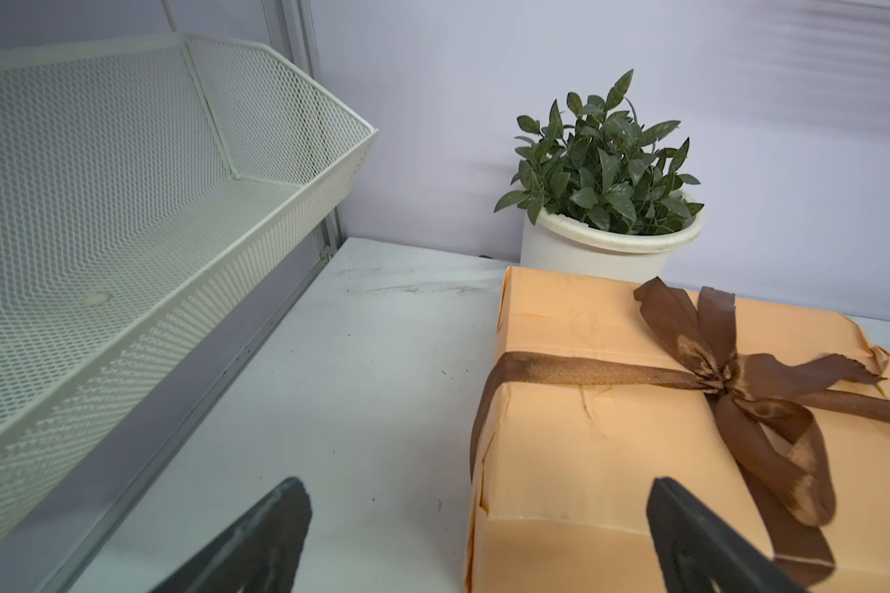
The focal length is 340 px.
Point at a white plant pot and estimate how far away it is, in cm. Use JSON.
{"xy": [600, 254], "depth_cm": 27.2}
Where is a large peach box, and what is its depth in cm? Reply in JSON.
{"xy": [612, 451], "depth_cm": 14.1}
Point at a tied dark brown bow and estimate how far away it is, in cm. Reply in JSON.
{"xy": [728, 382], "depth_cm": 16.3}
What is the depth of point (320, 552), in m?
0.224
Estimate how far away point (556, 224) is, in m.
0.270
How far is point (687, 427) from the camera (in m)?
0.151
